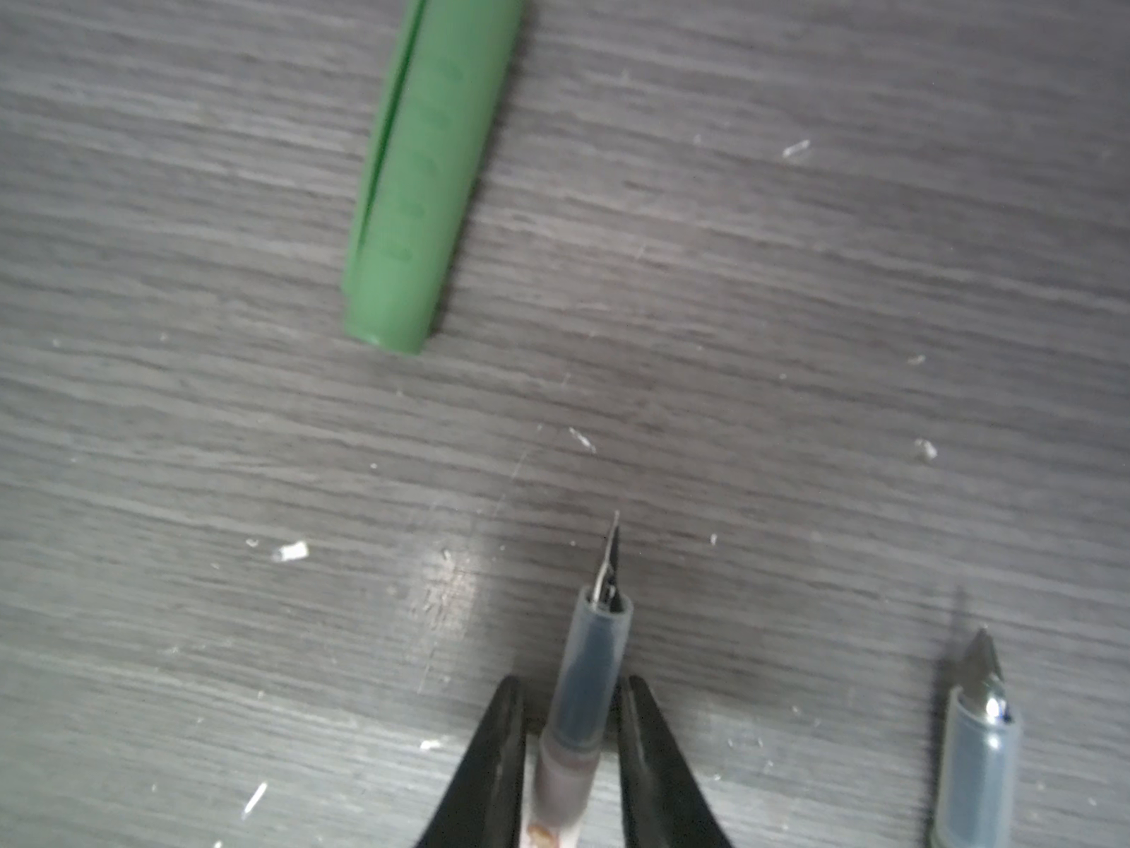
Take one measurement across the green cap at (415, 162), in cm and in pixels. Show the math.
True size ≈ 1.8 cm
Endpoints: (368, 149), (477, 180)
Size in the image = √((477 − 368)² + (180 − 149)²) = 113 px
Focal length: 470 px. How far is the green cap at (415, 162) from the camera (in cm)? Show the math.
Depth = focal length × true size / size in the image = 470 × 1.8 / 113 = 7.5 cm
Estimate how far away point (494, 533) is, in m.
0.091
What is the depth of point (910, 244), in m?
0.079
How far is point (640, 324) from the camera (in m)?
0.083
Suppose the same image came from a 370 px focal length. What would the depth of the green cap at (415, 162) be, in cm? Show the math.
Depth = focal length × true size / size in the image = 370 × 1.8 / 113 = 5.9 cm
